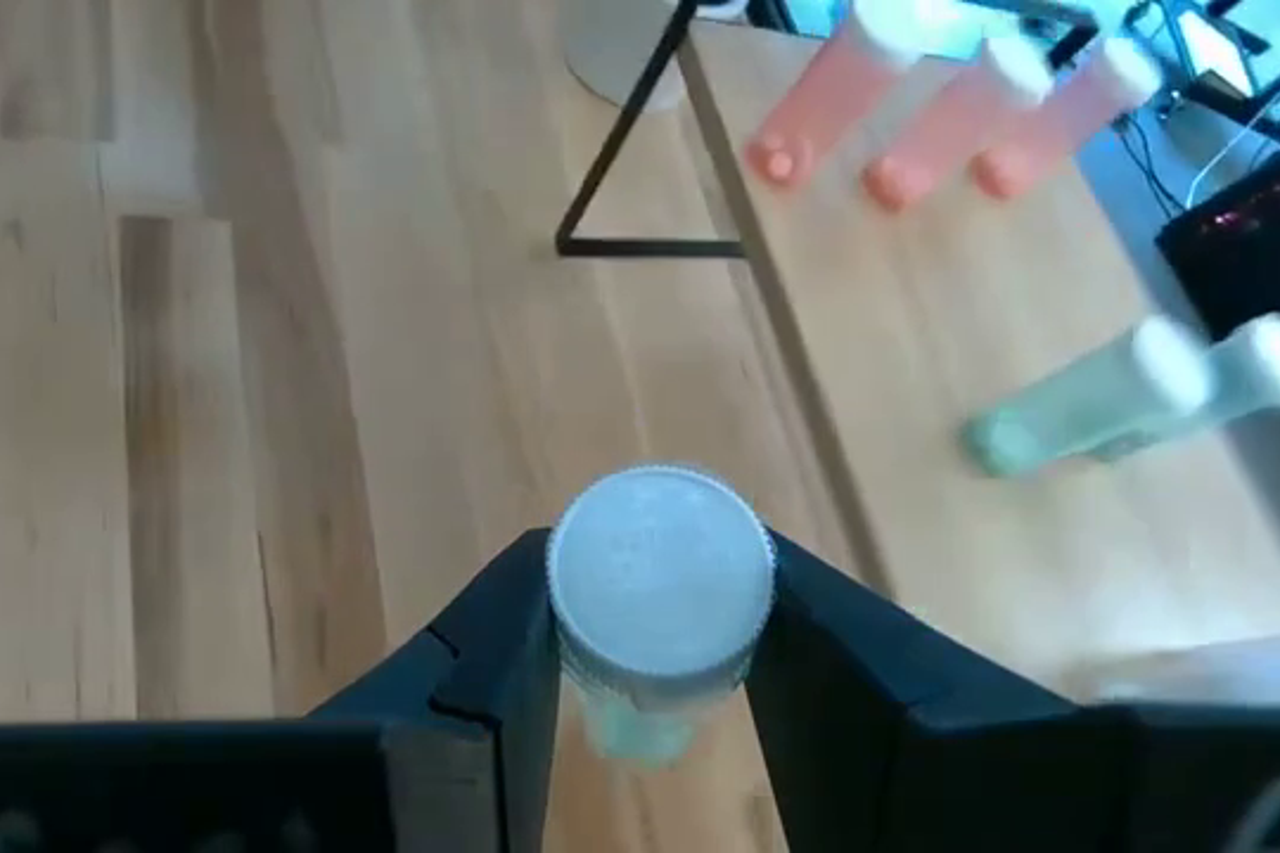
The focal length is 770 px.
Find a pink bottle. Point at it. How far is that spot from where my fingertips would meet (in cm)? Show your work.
Where the fingertips would meet: at (654, 559), depth ≈ 10.9 cm
Pink bottle: at (1003, 84), depth ≈ 24.4 cm
Forward = object depth − fingertip depth = 24.4 − 10.9 = 13.5 cm
Right of the fingertips ≈ 12.5 cm
Down from the fingertips ≈ -12.9 cm
Distance = √(forward² + right² + down²) = √(13.5² + 12.5² + (-12.9)²) = 22.5 cm
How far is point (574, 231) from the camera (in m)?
0.421
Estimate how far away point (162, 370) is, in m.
0.312
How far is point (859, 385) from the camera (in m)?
0.246
